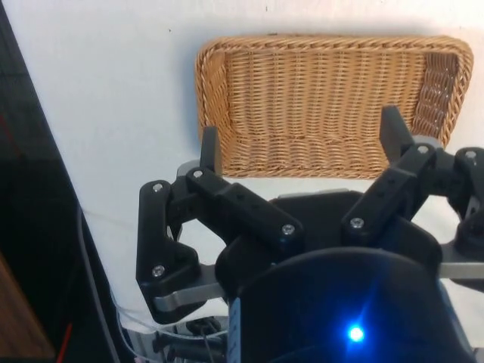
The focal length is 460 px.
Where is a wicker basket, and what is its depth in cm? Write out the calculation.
Pixel: (293, 102)
Edge pixels: (198, 105), (459, 107)
Span in the image = √((459 - 198)² + (107 - 105)²) = 261 px
True span ≈ 29.6 cm
Distance = focal length · true span / span in the image = 460 · 29.6 / 261 = 52.2 cm
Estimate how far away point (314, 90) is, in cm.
56.6
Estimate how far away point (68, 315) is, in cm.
120.5
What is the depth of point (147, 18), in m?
0.528
